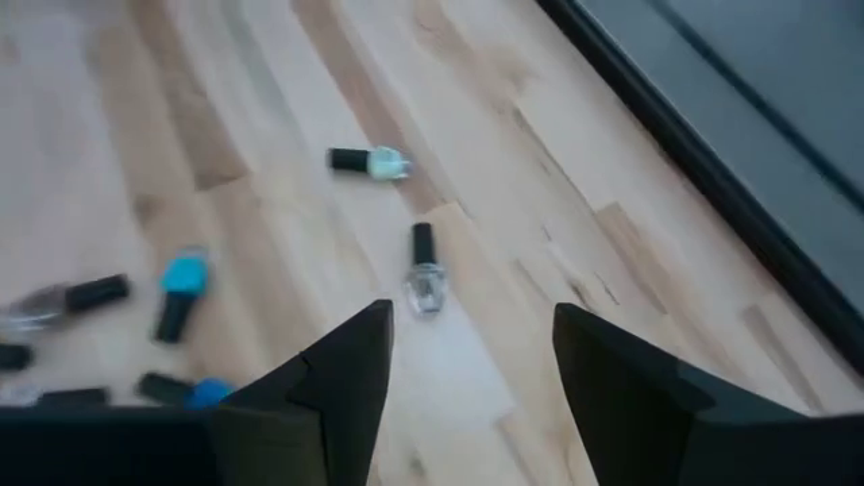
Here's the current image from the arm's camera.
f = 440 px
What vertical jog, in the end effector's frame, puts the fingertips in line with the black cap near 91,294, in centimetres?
Down: 6.8 cm

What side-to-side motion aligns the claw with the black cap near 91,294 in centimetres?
Left: 22.3 cm

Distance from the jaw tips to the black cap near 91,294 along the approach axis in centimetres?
14.5 cm

